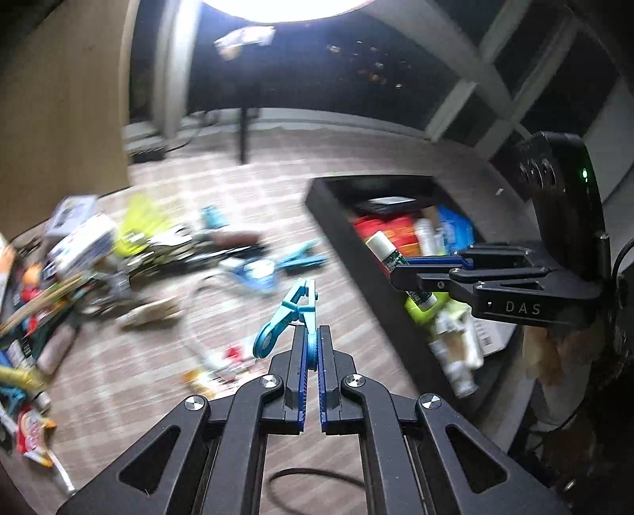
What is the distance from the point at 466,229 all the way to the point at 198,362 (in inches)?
16.71

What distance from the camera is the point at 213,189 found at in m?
0.292

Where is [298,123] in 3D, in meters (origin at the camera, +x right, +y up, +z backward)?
(-0.032, 0.320, -0.468)

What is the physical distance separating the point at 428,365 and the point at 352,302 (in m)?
0.111

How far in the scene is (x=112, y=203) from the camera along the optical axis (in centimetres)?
22.7

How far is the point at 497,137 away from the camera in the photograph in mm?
981

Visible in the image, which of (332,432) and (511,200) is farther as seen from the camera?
(511,200)

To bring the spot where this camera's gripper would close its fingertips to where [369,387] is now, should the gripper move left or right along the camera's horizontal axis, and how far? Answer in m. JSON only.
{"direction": "right", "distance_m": 0.019}

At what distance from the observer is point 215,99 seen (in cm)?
34.8

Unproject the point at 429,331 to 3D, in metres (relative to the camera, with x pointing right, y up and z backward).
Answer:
(0.145, -0.078, -0.273)

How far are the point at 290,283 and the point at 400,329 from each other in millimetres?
128

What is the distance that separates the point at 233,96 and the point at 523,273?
50.3 centimetres

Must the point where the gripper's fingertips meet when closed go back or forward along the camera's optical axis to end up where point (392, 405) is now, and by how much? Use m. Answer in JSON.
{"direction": "back", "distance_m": 0.067}

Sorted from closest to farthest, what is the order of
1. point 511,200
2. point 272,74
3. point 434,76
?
point 272,74 < point 434,76 < point 511,200

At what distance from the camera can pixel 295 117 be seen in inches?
18.03

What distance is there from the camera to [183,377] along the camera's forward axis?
172 millimetres

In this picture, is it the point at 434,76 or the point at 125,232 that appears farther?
the point at 434,76

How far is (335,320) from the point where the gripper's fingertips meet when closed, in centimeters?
12.5

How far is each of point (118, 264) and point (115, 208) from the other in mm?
107

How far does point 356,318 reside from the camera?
0.859 ft

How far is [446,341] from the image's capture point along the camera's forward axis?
282 mm

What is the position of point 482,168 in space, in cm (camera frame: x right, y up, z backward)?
(88.7, 53.0, -97.9)

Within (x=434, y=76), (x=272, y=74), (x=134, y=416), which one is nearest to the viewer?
(x=134, y=416)

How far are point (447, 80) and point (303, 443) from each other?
1.003 meters

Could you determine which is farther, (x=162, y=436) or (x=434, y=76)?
(x=434, y=76)

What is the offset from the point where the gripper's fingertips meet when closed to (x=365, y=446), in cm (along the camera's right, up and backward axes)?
(1.5, -1.4, 7.7)

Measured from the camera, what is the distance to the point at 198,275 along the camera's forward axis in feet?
0.743
